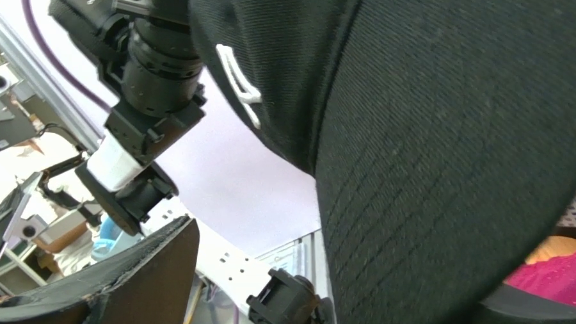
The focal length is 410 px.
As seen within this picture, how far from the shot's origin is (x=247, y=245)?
35.84 inches

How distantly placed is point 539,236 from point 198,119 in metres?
0.353

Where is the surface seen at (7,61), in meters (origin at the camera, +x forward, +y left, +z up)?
(0.725, 0.497, 0.178)

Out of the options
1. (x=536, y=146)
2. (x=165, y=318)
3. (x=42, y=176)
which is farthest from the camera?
(x=42, y=176)

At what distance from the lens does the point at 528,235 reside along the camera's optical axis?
62 mm

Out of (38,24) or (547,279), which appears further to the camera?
(38,24)

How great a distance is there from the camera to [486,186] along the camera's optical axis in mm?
67

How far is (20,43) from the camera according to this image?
28.32 inches

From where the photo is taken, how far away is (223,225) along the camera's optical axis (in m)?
0.886

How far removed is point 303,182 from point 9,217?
518mm

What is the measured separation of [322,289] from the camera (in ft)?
2.352

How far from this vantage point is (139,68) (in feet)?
1.006

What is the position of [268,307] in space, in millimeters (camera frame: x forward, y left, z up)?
(521, 25, -186)

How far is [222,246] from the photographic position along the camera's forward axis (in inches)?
21.99

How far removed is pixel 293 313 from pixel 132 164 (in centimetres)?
27.0

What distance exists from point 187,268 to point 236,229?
2.527 feet

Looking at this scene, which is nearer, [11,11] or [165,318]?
[165,318]

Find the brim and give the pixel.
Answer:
(454, 164)
